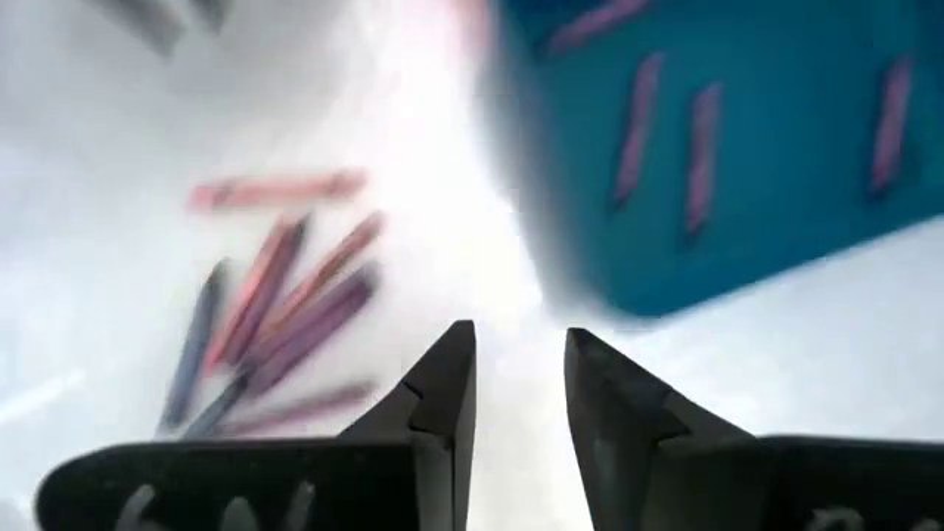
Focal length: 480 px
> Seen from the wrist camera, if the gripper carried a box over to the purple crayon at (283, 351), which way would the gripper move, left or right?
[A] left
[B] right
A
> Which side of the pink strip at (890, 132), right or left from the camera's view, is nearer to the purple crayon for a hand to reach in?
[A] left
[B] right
A
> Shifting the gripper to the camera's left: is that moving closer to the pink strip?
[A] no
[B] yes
A
